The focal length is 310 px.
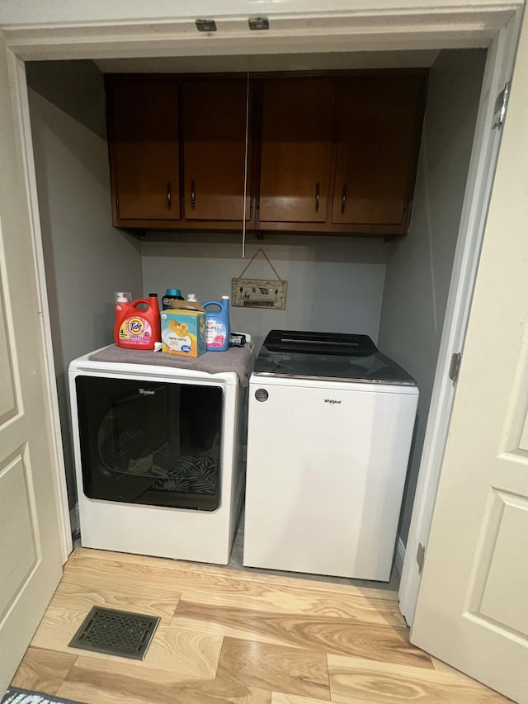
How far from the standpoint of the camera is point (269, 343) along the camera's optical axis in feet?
5.13

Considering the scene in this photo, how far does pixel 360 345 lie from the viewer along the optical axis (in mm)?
1578

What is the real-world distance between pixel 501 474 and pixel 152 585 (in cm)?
136

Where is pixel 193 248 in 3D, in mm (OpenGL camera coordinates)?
(-456, 666, -1984)

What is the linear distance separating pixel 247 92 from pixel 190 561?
7.20 ft

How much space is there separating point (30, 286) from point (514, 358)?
1.51 m

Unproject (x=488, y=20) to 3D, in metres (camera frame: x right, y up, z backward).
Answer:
(0.57, 0.85, -0.78)

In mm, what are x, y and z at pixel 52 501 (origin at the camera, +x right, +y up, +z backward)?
(-818, -577, -1188)

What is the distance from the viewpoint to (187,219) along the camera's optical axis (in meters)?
1.64

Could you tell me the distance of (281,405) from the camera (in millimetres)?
1168

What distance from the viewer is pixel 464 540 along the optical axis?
96cm

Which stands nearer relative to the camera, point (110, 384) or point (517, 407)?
point (517, 407)

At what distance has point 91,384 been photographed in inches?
48.3

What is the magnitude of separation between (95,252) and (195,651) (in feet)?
5.66

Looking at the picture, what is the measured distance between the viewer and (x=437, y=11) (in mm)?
771

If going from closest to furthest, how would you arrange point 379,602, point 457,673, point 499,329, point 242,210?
point 499,329, point 457,673, point 379,602, point 242,210

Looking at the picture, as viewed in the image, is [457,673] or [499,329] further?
[457,673]

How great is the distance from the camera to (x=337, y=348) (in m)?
1.50

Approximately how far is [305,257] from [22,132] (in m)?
1.39

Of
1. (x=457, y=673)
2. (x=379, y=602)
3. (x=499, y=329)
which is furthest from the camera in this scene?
(x=379, y=602)

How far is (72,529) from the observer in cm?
147

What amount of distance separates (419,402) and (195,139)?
1.64 m

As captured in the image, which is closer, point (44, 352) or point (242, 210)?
point (44, 352)
